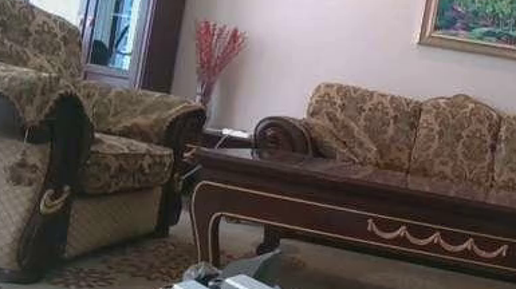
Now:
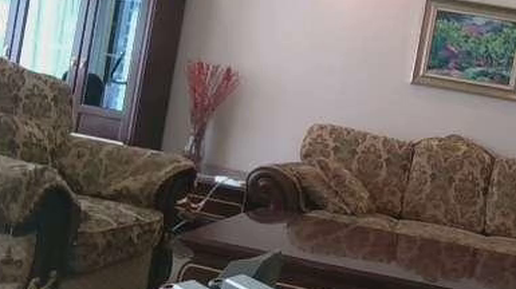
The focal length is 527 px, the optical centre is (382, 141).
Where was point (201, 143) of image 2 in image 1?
[208, 104]
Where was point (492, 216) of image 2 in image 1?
[500, 171]
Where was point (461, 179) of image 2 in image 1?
[469, 136]
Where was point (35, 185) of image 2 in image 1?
[50, 91]
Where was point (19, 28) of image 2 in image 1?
out of view
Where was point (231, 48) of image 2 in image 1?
[238, 10]
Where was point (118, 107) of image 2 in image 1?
[125, 67]
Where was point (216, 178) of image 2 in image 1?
[224, 131]
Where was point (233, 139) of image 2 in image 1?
[240, 101]
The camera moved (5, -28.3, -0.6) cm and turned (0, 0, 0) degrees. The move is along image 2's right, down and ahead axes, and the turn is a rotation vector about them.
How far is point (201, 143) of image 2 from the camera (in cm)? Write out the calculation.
In image 1: (208, 104)
Lens distortion: small
Without the rotation = (208, 104) rotated by (0, 0, 0) degrees = (208, 104)
Disparity in y = 104 - 143 = -39 px
Pixels from centre = 104 - 141 = -37 px
Depth = (focal length * move down - pixels from centre * move ahead) / disparity = (527 * (-28.3) - (-37) * (-0.6)) / (-39) = (-14914.1 - 22.2) / (-39) = -14936.3 / (-39) = 383.0 cm
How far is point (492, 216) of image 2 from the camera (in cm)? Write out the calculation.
In image 1: (500, 171)
Lens distortion: small
Without the rotation = (500, 171) rotated by (0, 0, 0) degrees = (500, 171)
Disparity in y = 171 - 216 = -45 px
Pixels from centre = 171 - 141 = 30 px
Depth = (focal length * move down - pixels from centre * move ahead) / disparity = (527 * (-28.3) - 30 * (-0.6)) / (-45) = (-14914.1 - (-18)) / (-45) = -14896.1 / (-45) = 331.0 cm
